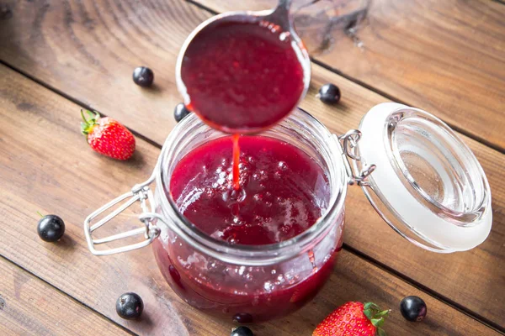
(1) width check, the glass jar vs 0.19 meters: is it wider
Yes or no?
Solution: no
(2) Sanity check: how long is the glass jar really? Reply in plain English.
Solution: In real life, the glass jar is about 0.190 meters long.
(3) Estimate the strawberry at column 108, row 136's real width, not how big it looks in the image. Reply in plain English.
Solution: The estimated width of the strawberry at column 108, row 136 is 0.020 meters.
